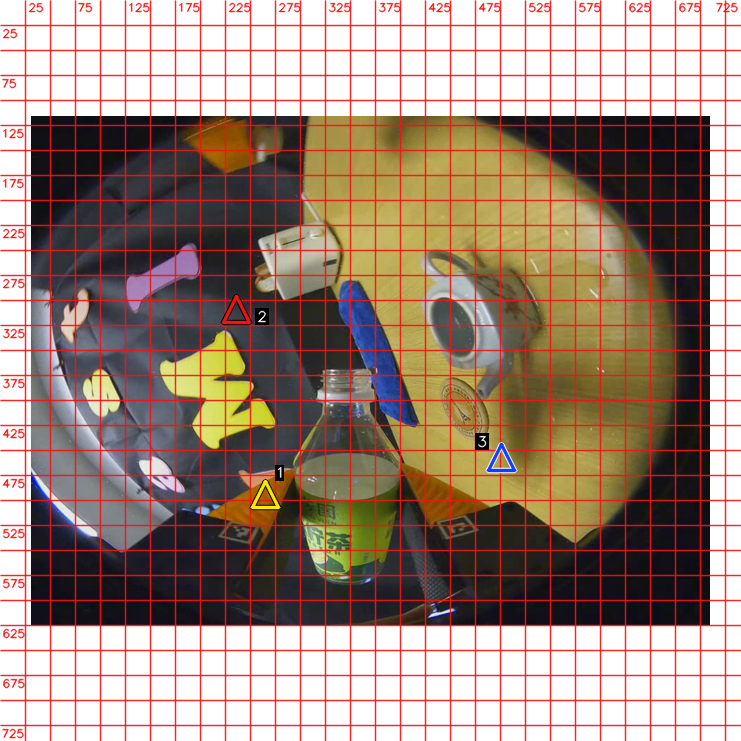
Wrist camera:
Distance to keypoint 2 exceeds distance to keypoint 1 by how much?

That's about 42.2cm.

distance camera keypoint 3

Looks like 22.4cm.

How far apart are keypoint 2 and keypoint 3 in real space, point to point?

About 67.0cm apart.

